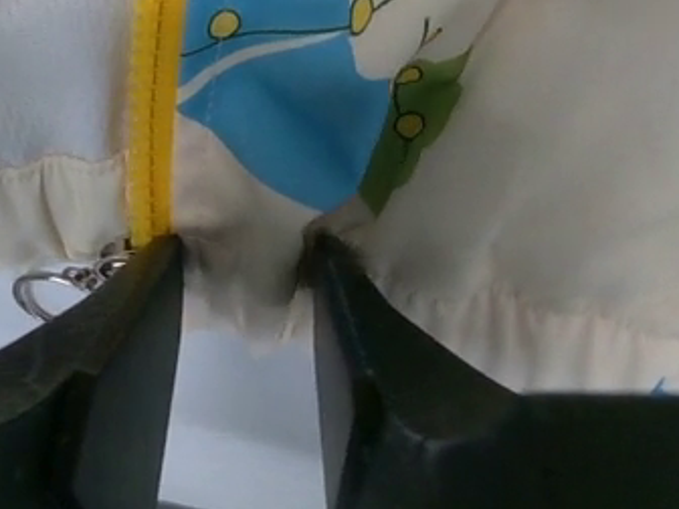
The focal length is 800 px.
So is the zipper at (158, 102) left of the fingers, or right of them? Left.
